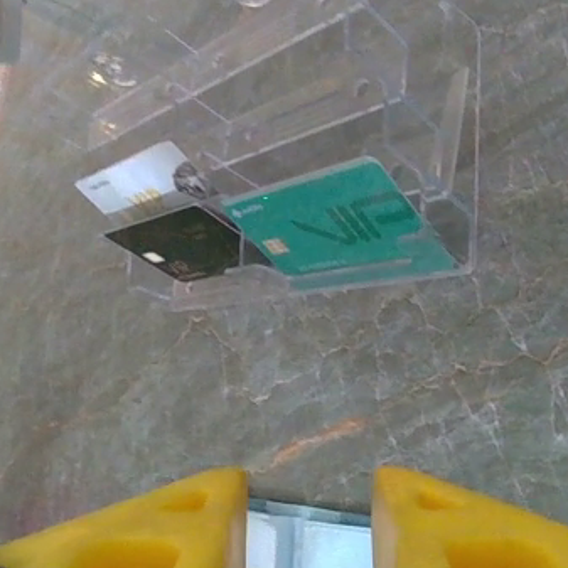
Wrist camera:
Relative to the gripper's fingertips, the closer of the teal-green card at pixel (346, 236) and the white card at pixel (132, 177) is the teal-green card.
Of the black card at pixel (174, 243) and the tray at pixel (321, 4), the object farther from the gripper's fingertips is the black card.
